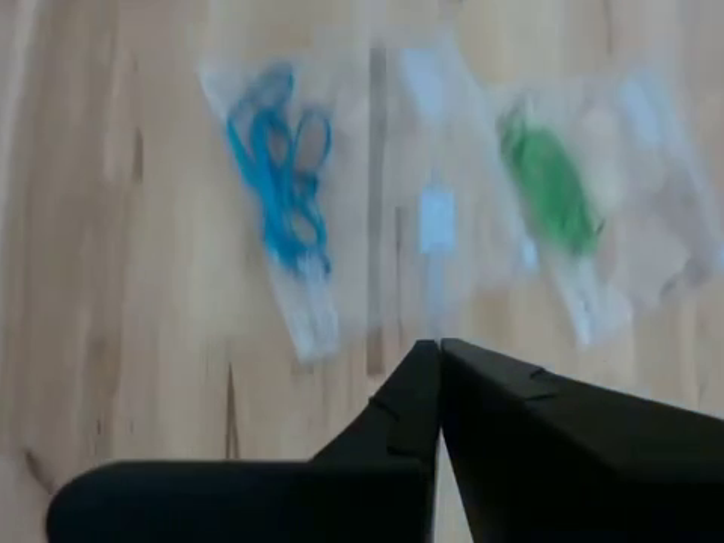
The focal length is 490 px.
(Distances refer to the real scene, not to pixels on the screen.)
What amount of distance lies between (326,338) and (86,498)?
0.222 meters

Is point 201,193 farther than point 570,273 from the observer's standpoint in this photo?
No

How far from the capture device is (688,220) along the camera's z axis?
0.328 metres

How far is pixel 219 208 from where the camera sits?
25.4 cm

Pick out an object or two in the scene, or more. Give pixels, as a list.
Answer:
- blue bands (278, 166)

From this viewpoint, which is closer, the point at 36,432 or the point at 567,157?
the point at 36,432

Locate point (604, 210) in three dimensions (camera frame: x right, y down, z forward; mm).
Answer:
(158, -40, 310)

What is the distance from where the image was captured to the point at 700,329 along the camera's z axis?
1.044 feet

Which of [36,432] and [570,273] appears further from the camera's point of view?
[570,273]

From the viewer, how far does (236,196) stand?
0.257m

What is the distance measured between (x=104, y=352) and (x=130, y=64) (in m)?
0.145

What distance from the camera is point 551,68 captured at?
318 mm

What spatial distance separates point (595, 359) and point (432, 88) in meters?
0.194

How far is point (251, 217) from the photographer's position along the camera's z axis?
0.257 meters

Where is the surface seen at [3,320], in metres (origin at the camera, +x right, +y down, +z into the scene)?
(-0.159, 0.022, 0.224)

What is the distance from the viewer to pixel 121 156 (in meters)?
0.247

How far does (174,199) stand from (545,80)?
0.792 feet

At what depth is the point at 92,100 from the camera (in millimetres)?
248
